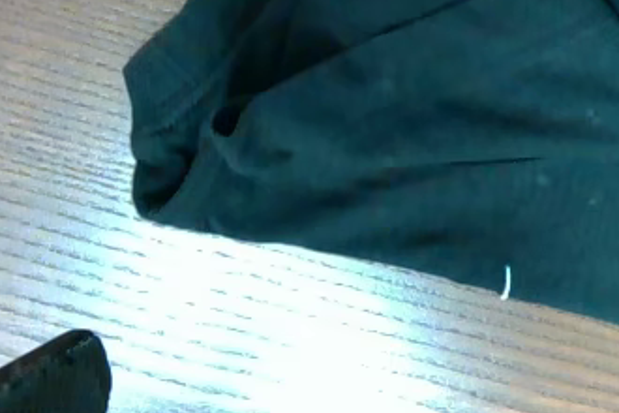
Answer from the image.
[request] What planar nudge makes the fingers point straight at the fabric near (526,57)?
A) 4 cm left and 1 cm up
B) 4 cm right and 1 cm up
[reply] B
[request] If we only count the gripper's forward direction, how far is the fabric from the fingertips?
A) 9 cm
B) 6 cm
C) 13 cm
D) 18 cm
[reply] C
